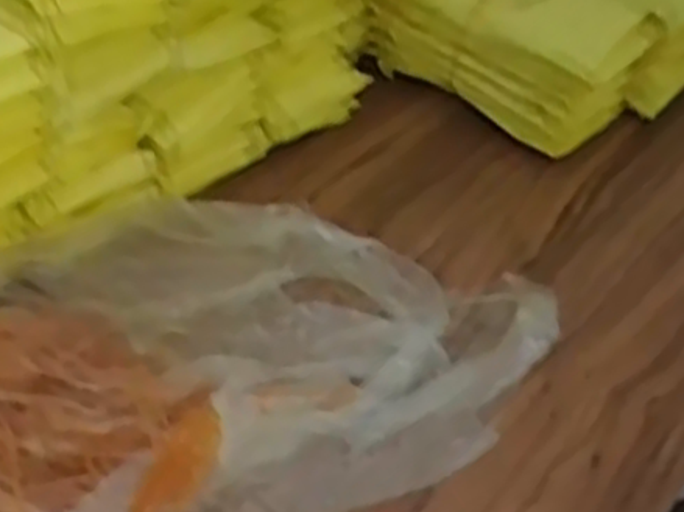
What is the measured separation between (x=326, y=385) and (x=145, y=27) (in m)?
0.21

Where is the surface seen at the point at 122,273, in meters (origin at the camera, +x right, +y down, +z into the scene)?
(-0.118, 0.009, 0.562)

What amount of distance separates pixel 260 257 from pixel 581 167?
243 mm

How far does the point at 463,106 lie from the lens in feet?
2.44

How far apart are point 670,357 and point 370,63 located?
0.32 metres

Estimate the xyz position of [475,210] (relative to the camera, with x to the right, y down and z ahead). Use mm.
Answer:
(84, -28, 657)

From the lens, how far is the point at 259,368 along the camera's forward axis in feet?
1.65

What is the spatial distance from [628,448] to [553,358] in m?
0.07

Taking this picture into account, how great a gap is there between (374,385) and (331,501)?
69mm

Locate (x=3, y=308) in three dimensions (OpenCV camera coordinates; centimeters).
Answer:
(-17.2, 2.7, 53.2)

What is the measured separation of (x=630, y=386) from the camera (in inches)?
21.69

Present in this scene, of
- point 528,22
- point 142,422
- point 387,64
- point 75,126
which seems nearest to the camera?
point 142,422

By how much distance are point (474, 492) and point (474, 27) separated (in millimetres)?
333

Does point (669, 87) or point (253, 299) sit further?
point (669, 87)

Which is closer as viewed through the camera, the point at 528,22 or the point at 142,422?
the point at 142,422

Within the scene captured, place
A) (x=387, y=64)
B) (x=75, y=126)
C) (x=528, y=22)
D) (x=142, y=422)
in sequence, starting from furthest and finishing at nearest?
(x=387, y=64)
(x=528, y=22)
(x=75, y=126)
(x=142, y=422)

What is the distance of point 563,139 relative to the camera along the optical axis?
687mm

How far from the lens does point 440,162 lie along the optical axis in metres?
0.70

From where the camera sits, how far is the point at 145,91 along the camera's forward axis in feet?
1.96

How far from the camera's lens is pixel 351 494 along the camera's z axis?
50.2cm

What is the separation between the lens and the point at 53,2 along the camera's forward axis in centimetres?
50.2

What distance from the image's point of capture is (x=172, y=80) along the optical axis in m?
0.61

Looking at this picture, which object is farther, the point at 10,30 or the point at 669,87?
the point at 669,87
